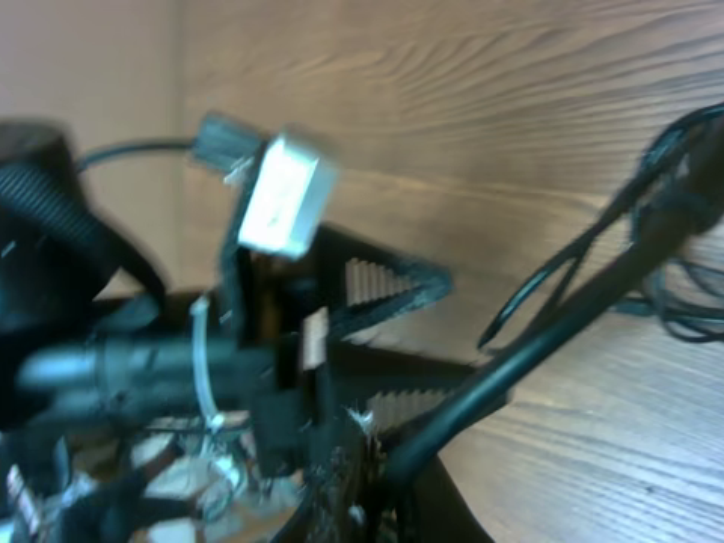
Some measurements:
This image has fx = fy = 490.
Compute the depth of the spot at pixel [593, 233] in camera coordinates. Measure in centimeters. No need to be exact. Roughly 34 centimeters
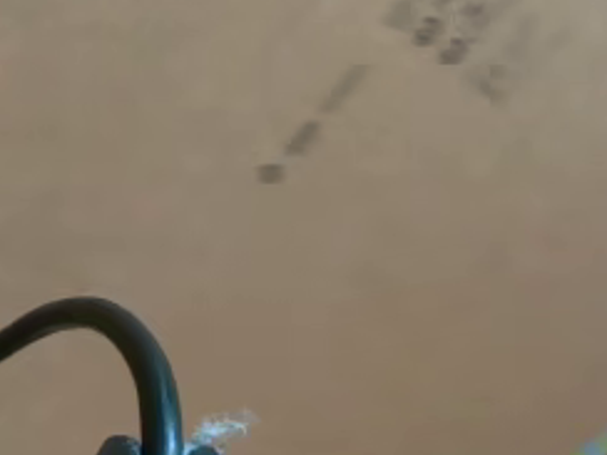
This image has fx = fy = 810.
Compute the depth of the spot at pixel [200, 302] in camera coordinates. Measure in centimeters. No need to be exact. Roughly 45 centimeters
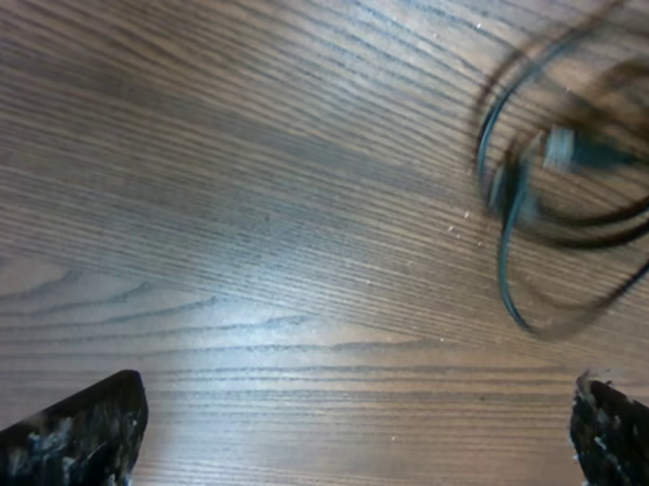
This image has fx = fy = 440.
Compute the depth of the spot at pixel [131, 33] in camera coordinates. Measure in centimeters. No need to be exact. Roughly 17 centimeters
